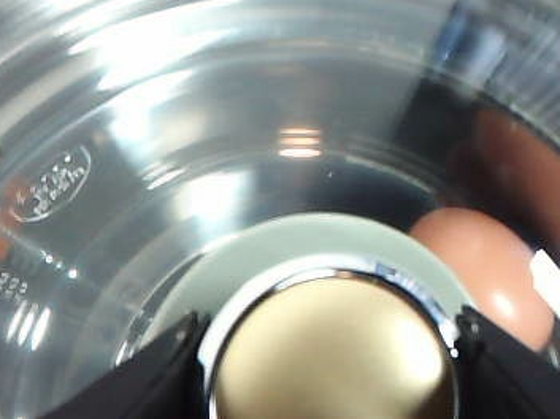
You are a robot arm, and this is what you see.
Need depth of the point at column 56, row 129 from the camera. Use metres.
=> 0.199 m
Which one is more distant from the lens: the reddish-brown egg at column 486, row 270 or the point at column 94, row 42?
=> the reddish-brown egg at column 486, row 270
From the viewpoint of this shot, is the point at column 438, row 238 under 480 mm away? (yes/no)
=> yes
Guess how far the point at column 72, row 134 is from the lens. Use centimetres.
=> 20.2 cm
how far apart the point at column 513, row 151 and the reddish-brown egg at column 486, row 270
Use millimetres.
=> 41 mm
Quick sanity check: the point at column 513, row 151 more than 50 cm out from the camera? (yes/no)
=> no
